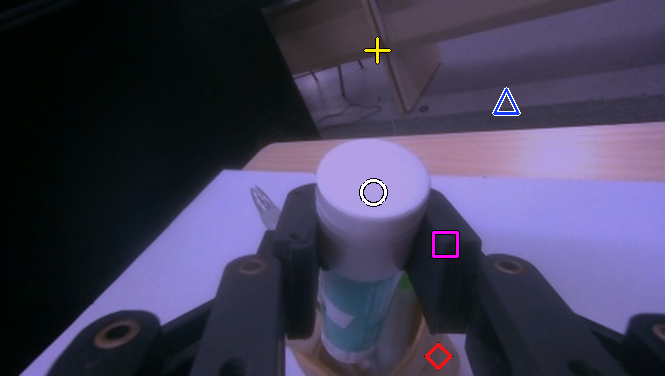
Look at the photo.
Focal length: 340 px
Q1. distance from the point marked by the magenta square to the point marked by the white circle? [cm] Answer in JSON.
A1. {"estimate_cm": 1.9}

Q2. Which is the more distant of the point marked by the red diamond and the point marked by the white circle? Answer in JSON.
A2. {"estimate": "point marked by the red diamond"}

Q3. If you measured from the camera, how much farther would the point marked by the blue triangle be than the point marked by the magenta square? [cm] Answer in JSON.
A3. {"estimate_cm": 153.7}

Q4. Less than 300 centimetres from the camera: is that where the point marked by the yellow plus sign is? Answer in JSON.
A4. {"estimate": true}

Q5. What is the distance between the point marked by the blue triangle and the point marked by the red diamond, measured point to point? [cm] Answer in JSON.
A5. {"estimate_cm": 171.5}

